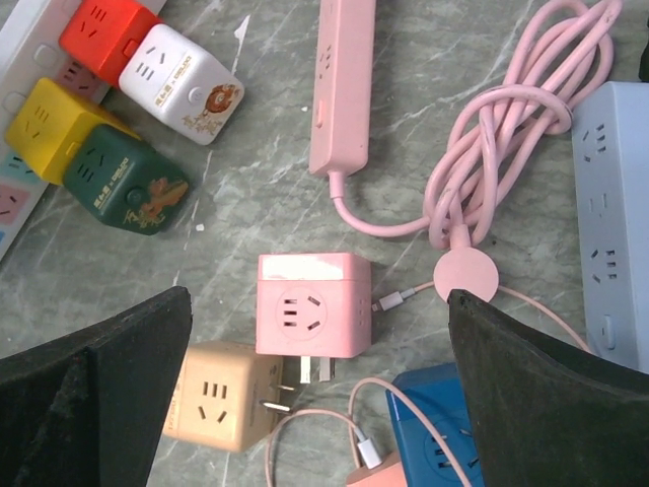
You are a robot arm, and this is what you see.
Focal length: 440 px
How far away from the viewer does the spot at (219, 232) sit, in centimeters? 34.1cm
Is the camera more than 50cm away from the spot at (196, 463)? No
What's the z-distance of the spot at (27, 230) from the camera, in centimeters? 39.8cm
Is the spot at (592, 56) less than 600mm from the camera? Yes
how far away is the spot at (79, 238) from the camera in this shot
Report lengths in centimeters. 38.0cm
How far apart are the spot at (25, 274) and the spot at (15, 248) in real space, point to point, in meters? 0.028m
